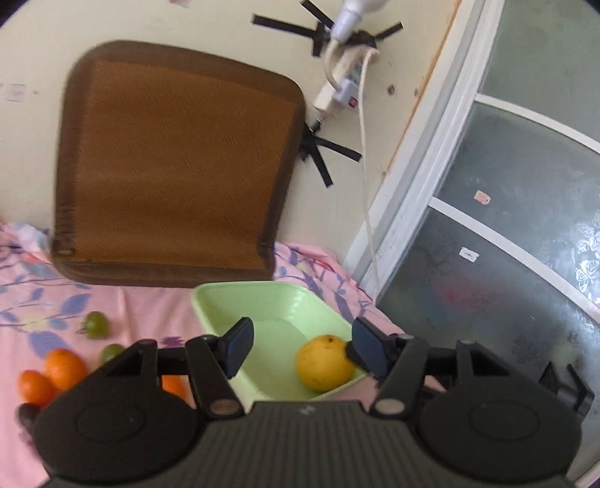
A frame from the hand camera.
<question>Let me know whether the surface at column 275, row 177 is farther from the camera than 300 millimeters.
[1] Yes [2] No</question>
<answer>[1] Yes</answer>
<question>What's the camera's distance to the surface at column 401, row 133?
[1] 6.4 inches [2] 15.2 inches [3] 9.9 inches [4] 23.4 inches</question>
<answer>[4] 23.4 inches</answer>
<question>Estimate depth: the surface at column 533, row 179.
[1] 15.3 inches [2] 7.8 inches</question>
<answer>[1] 15.3 inches</answer>
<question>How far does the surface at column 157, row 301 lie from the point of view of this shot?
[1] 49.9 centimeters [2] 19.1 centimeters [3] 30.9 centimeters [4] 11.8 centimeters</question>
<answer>[3] 30.9 centimeters</answer>
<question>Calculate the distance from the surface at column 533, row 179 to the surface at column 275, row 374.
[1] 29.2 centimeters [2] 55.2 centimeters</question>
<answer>[2] 55.2 centimeters</answer>
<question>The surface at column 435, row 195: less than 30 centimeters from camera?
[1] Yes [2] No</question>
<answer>[2] No</answer>
